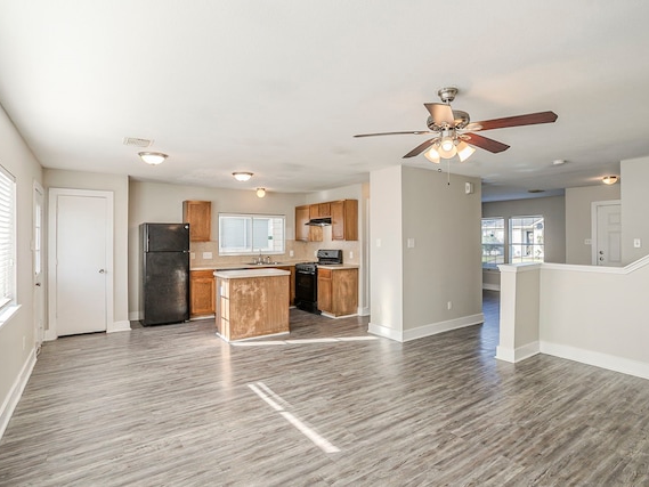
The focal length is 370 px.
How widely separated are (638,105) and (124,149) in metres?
4.92

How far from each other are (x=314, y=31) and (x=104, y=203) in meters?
5.15

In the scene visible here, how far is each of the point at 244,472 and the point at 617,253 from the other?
25.0 feet

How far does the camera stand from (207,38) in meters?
1.90

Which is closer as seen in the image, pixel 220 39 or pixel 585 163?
pixel 220 39

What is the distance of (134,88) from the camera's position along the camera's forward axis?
2525 mm

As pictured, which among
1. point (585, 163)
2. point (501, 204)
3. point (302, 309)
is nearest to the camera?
point (585, 163)

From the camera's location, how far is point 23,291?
151 inches

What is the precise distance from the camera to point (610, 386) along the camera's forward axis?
353cm

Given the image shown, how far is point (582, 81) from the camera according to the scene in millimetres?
2388

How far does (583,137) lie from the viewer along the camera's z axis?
146 inches

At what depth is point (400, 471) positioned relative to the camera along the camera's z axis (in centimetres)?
226

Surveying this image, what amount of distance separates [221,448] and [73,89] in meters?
2.67

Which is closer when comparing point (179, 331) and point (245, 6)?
point (245, 6)

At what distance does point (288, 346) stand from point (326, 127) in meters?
2.95

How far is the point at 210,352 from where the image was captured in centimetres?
468

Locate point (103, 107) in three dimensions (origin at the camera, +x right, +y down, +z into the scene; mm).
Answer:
(-1724, -1058, 2905)

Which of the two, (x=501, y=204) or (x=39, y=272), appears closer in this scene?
(x=39, y=272)

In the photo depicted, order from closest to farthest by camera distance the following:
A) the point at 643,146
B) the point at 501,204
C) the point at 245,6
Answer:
the point at 245,6 → the point at 643,146 → the point at 501,204

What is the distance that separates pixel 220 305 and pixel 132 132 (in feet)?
9.35

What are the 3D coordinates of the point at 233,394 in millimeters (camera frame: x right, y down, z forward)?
(-844, 1394, 3426)

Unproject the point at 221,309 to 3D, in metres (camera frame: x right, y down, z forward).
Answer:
(-1.53, 0.99, 5.52)

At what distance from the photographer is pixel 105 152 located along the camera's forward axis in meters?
4.34
